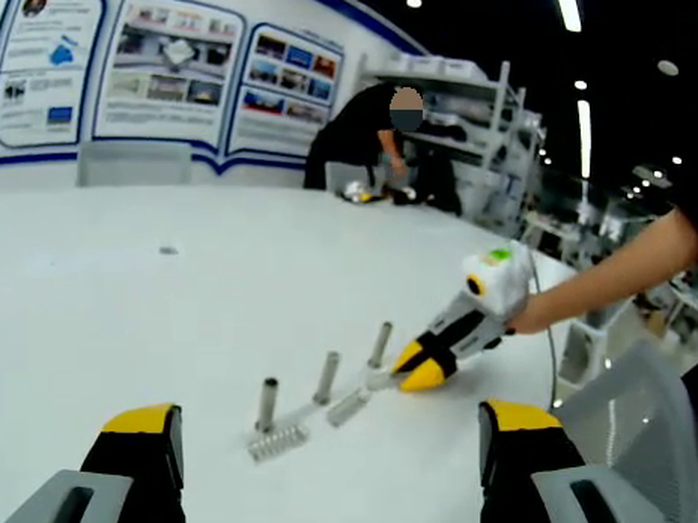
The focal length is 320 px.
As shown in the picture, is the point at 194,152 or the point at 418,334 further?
the point at 194,152

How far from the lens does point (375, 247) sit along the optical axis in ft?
2.708

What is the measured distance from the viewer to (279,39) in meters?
2.025

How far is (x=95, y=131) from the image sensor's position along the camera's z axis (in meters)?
1.409

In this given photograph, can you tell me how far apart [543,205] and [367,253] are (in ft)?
16.771

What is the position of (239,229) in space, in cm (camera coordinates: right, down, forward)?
(-25.2, -7.5, 70.6)

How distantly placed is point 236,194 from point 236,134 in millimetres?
1431

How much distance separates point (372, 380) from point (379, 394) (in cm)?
2.3

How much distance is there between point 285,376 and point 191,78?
7.233 ft

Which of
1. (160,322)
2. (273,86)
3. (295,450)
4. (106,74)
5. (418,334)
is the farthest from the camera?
(273,86)

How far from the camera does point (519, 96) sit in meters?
2.226

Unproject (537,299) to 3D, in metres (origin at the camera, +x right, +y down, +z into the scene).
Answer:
(0.230, 0.046, 0.337)

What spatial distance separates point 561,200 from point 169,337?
18.553 feet

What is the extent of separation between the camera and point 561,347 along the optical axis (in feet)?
1.684

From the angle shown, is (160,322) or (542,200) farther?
(542,200)

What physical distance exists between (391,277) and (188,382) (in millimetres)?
463

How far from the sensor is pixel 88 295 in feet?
1.034

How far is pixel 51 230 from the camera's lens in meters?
0.429

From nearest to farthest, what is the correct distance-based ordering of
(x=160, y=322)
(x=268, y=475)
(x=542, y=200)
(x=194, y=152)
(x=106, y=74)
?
(x=268, y=475), (x=160, y=322), (x=106, y=74), (x=194, y=152), (x=542, y=200)

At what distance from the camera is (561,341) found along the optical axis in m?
0.538

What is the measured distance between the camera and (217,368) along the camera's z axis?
0.291 metres

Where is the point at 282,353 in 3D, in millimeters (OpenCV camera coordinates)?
(-74, 105, 344)
